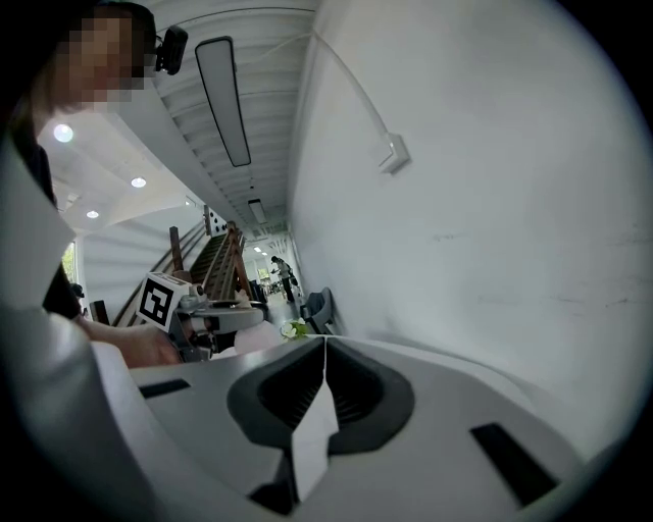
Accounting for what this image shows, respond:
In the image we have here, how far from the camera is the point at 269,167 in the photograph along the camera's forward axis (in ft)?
6.601

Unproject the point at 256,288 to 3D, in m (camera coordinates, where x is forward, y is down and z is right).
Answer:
(3.680, 0.695, -1.816)

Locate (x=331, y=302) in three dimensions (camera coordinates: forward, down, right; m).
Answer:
(1.496, 0.413, 0.031)

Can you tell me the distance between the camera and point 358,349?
89 mm

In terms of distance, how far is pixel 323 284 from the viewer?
1702 millimetres

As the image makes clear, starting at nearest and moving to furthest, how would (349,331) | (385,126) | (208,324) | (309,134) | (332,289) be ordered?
(208,324) < (385,126) < (309,134) < (349,331) < (332,289)

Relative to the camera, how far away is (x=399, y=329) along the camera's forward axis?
0.563 meters

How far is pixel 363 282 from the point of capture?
787 mm

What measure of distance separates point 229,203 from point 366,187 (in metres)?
2.924

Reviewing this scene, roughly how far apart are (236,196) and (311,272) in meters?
1.995

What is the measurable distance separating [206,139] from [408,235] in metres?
2.036

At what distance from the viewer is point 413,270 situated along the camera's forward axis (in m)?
0.440

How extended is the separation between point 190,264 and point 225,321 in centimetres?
420.8

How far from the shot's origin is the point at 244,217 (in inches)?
138.52

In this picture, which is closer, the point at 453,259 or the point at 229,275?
the point at 453,259

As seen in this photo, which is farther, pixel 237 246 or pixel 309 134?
pixel 237 246

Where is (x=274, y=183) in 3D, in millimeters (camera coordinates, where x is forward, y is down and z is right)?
(2484, -1385, -941)

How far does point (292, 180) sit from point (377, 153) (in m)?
1.978

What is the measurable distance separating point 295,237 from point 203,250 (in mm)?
2922

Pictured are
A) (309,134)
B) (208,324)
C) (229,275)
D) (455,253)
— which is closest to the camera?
(208,324)

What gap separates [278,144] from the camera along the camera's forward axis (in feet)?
5.231

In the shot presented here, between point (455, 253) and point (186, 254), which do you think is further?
point (186, 254)

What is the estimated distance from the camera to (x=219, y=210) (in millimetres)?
2371
